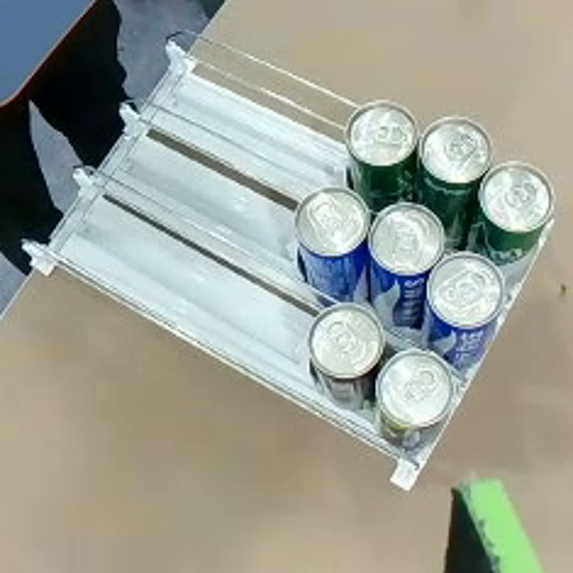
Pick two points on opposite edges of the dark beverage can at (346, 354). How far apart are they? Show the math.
Real span ≈ 4.9 cm
Edges: (307, 344), (378, 362)
Span in pixels = √((378 − 307)² + (362 − 344)²) = 73 px
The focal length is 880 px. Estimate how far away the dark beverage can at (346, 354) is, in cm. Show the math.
Depth = focal length × real span / span in pixels = 880 × 4.9 / 73 = 59.1 cm
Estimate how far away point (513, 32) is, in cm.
77.7
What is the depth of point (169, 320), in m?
0.728
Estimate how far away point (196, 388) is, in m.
0.708
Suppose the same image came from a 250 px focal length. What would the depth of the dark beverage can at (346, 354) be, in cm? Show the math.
Depth = focal length × real span / span in pixels = 250 × 4.9 / 73 = 16.8 cm
